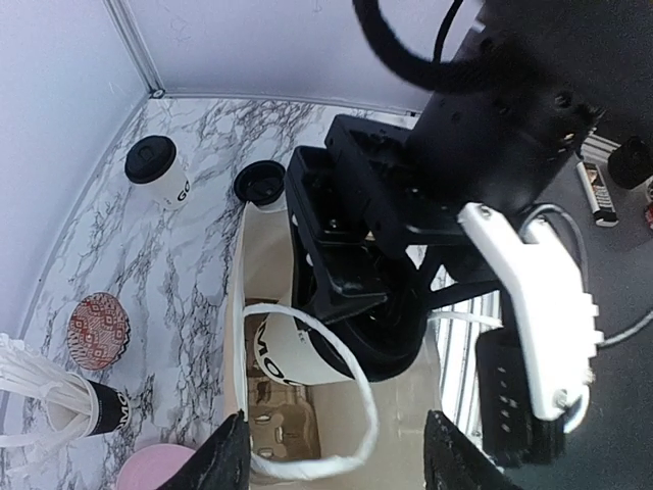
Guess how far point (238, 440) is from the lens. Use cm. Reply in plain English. In camera coordinates, point (238, 440) has a depth of 8.3 cm.
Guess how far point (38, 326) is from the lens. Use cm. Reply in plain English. In camera coordinates, point (38, 326) has a depth of 46.7 cm.
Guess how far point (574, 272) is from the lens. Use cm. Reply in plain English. In camera coordinates, point (574, 272) has a depth of 10.5 cm.
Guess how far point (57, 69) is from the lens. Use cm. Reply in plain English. In camera coordinates, point (57, 69) has a depth of 45.2 cm.
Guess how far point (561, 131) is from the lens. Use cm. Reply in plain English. In camera coordinates, point (561, 131) has a depth of 8.7 cm.
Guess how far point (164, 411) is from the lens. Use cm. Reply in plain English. In camera coordinates, point (164, 411) has a depth of 41.2 cm.
